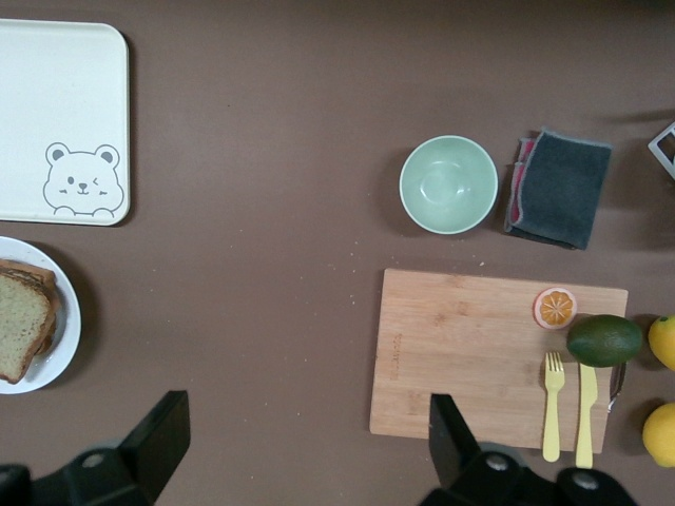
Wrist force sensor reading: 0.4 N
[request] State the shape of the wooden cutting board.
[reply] Roughly rectangular
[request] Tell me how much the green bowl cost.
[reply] The photo can't show what the bowl cost, so I can't tell.
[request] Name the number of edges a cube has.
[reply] A cube has 12 edges.
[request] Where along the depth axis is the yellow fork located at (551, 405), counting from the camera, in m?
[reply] about 0.562 m
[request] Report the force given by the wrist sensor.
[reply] The wrist sensor reads 0.4 N.
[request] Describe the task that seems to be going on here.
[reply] A robot seems to be handling or arranging food and kitchen items on a table.
